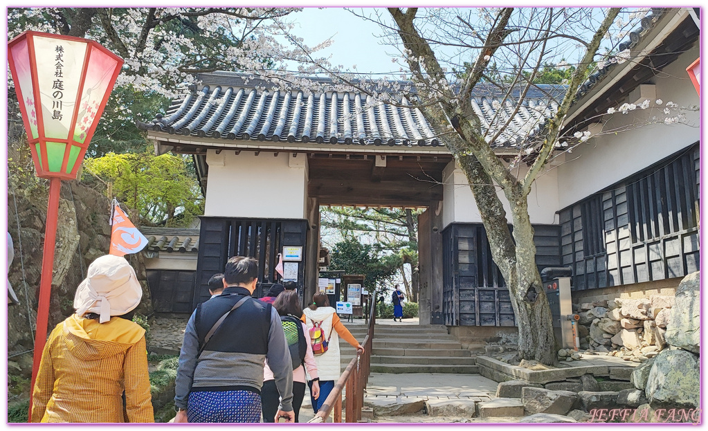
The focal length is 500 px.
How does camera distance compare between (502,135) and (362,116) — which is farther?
(362,116)

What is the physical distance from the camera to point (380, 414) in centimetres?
593

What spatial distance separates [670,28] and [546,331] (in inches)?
170

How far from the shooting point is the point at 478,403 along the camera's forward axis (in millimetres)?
6215

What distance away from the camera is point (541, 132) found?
8.66 metres

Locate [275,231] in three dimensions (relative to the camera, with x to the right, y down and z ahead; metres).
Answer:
(-1.69, 0.34, 10.79)

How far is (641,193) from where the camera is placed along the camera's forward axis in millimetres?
8703

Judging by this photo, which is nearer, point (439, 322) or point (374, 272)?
point (439, 322)

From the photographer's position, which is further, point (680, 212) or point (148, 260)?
point (148, 260)

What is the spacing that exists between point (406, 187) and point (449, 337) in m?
3.91

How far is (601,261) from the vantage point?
9.73m

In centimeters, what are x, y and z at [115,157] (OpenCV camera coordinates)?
(-703, -171, 1486)

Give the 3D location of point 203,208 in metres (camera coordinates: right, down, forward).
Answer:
(-5.29, -0.24, 17.70)

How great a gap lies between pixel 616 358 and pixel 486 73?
5275 millimetres

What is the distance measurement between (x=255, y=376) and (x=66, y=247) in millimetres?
6738

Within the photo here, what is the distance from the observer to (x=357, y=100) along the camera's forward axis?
47.2ft

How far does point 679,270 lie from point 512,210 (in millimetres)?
2710

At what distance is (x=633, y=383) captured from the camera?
602 centimetres

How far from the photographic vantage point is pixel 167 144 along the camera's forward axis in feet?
33.1

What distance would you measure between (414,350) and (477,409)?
13.5 ft

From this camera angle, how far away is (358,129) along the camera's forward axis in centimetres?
1142

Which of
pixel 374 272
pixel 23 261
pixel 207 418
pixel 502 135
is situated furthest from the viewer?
pixel 374 272

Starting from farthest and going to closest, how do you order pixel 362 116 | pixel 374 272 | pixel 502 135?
pixel 374 272 > pixel 362 116 > pixel 502 135
